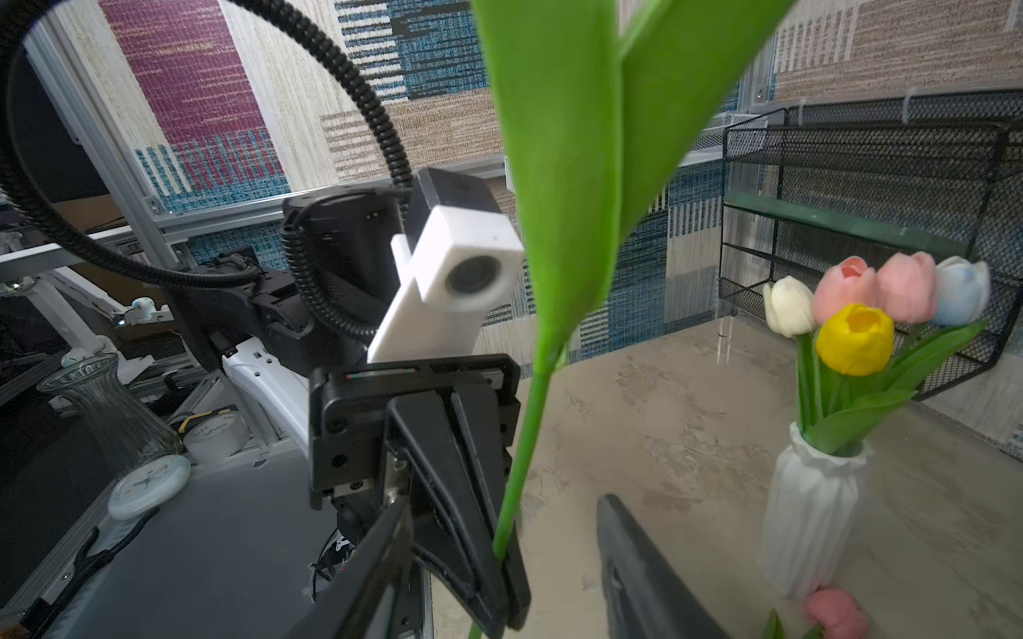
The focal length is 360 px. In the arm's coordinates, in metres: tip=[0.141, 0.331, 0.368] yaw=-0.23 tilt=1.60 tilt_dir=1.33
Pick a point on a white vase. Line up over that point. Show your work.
White vase: at (814, 513)
Where the gripper would land: below the picture
Offset right in the picture ≈ 0.233 m
Offset up in the picture ≈ 0.151 m
Picture right, in the arm's axes = (cos(yaw), sin(yaw)) = (cos(-0.23), sin(-0.23)) = (0.974, -0.228)
Picture up, in the arm's axes = (-sin(yaw), cos(yaw)) = (0.228, 0.974)
Move = offset right × picture right + offset up × picture up = 0.233 × (0.974, -0.228) + 0.151 × (0.228, 0.974) = (0.261, 0.094) m
Goal = tip + move = (0.141, 0.331) + (0.261, 0.094) = (0.402, 0.425) m
Length of the move = √(0.261² + 0.094²) = 0.277 m
Lined up already (within 0.02 m)? 0.277 ≥ 0.02, so no
